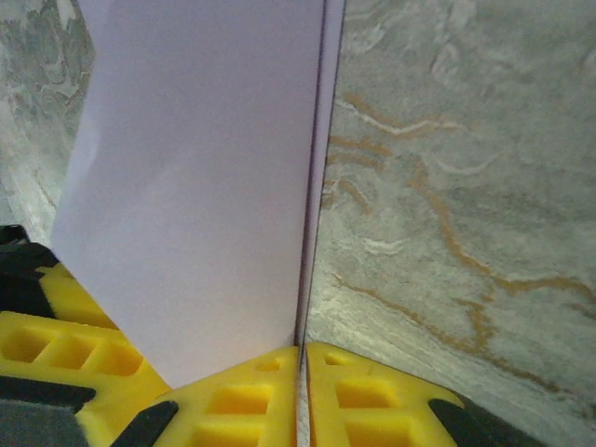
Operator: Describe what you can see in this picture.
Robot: A folded piece of pale paper with angled edges extends from the tips of your gripper's fingers over a patterned surface.
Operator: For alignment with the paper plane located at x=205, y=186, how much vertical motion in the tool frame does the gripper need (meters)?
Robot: 0.042 meters up
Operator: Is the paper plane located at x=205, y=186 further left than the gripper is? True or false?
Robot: True
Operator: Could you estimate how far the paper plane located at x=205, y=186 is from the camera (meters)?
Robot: 0.089 meters
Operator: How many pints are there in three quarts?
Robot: There are six pints in three quarts.
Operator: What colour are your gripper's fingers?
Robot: Bright yellow.
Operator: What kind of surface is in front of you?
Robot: It is a grey, marble-patterned surface with brownish veins.
